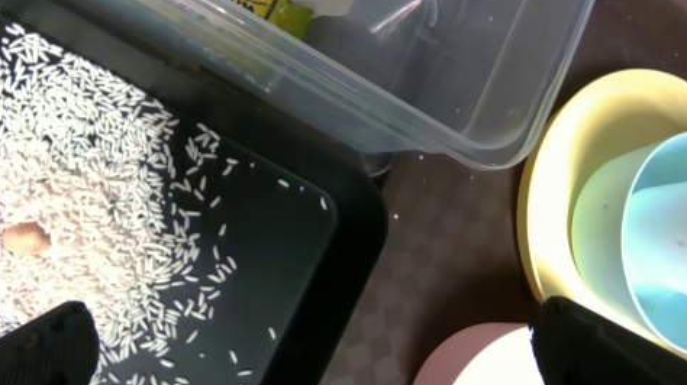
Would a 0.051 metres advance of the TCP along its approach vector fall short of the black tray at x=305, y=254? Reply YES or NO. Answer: YES
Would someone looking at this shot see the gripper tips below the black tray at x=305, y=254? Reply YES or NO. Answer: YES
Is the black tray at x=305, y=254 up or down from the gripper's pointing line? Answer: down
